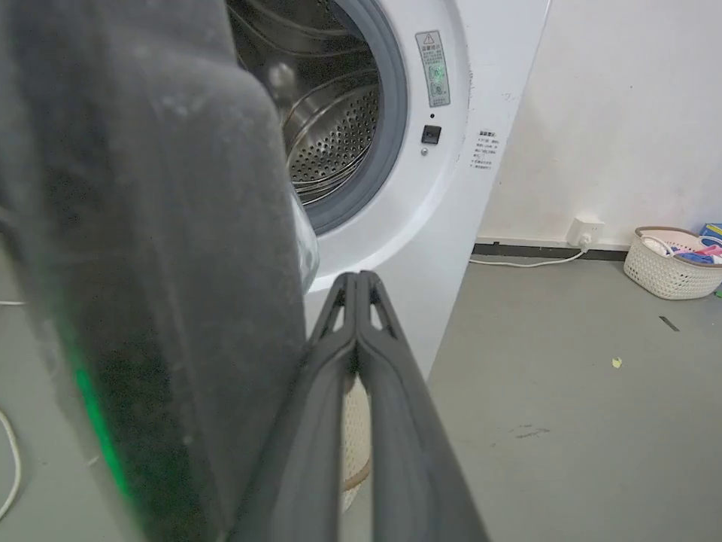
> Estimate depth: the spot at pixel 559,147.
I'd estimate 1032 millimeters.
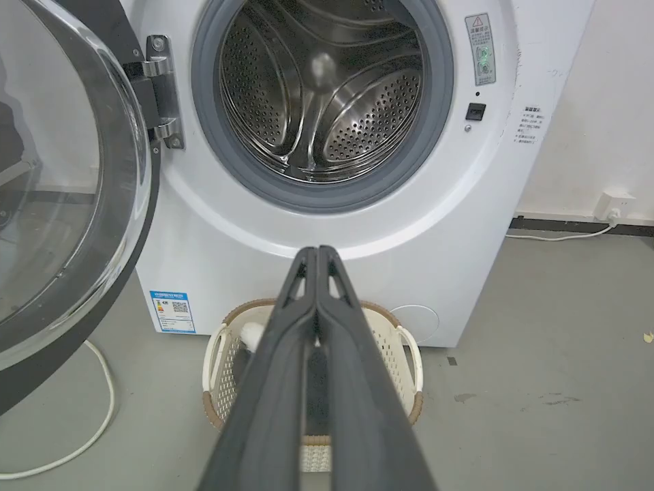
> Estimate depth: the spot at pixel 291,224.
I'd estimate 529 millimeters.
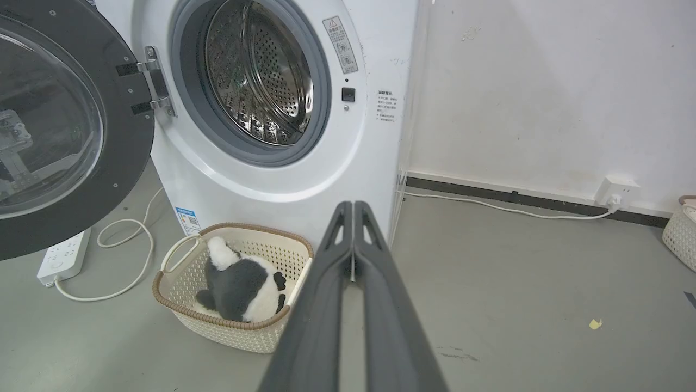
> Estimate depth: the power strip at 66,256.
I'd estimate 737 millimeters.
